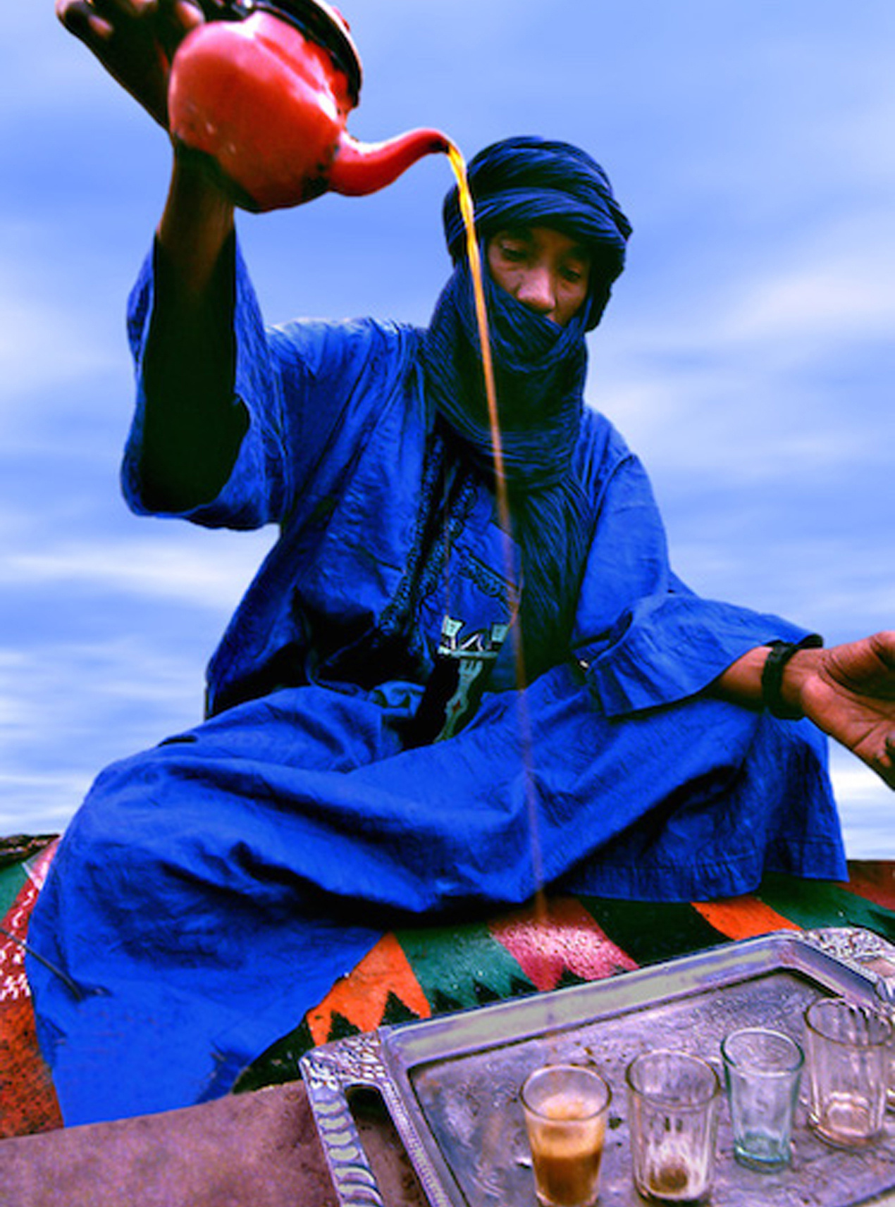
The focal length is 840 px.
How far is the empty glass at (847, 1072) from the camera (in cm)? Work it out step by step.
Endpoints: (847, 1000), (847, 1146)
True size ≈ 14.1 cm
Apparent size = 1146 − 1000 = 146 px
Distance = focal length × true size ÷ apparent size = 840 × 14.1 ÷ 146 = 81.1 cm
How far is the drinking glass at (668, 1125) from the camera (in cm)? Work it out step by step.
Endpoints: (672, 1050), (672, 1202)
True size ≈ 13.3 cm
Apparent size = 1202 − 1050 = 152 px
Distance = focal length × true size ÷ apparent size = 840 × 13.3 ÷ 152 = 73.5 cm
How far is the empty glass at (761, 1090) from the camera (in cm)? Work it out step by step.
Endpoints: (757, 1028), (775, 1169)
True size ≈ 13.1 cm
Apparent size = √((775 − 757)² + (1169 − 1028)²) = 142 px
Distance = focal length × true size ÷ apparent size = 840 × 13.1 ÷ 142 = 77.5 cm
